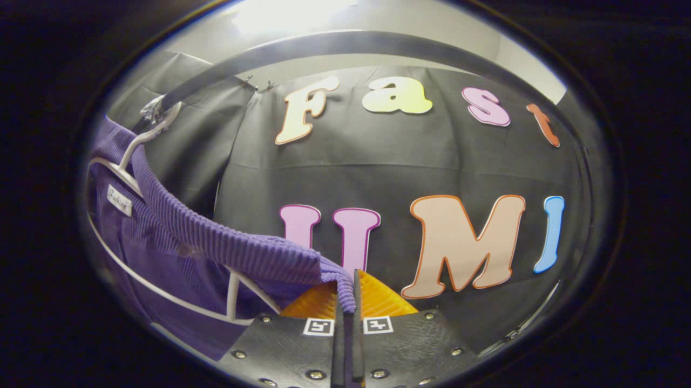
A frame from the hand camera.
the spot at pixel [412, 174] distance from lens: 406 millimetres
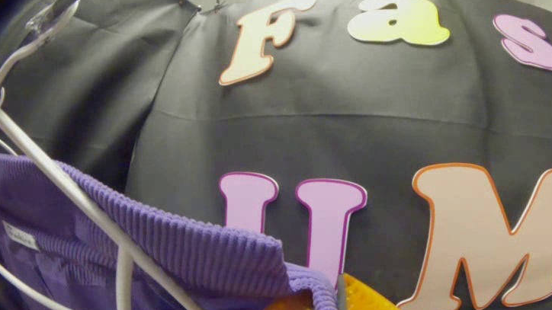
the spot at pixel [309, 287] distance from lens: 102 millimetres
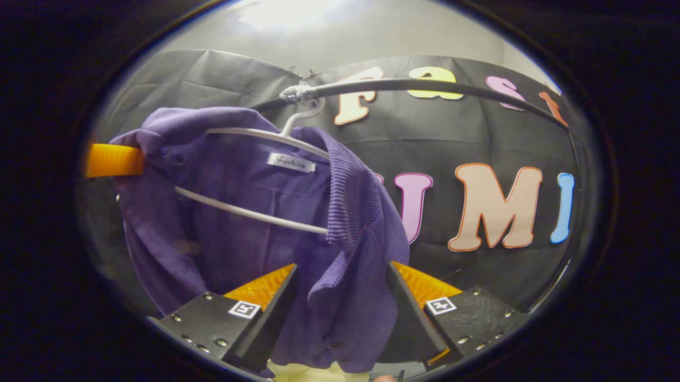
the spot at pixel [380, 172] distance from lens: 574 millimetres
